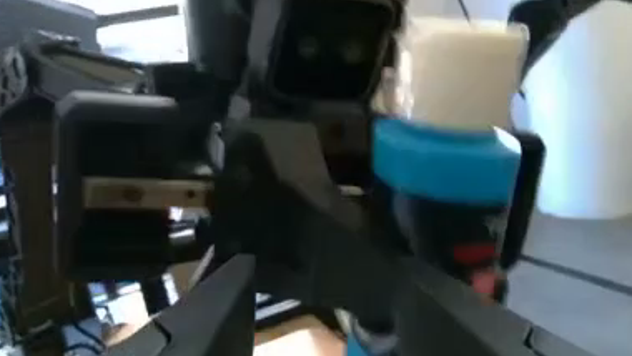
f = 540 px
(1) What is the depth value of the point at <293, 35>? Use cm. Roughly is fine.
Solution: Its depth is about 20 centimetres.
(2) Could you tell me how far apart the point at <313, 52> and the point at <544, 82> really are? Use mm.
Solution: Straight line: 3470 millimetres.
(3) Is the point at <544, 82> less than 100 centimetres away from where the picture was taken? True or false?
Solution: False
